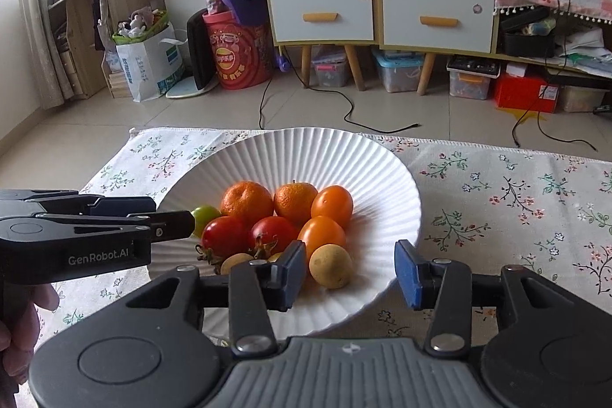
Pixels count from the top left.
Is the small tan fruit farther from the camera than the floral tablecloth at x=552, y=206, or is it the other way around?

The floral tablecloth

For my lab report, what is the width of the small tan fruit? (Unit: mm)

About 25mm

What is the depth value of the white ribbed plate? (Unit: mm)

About 299mm

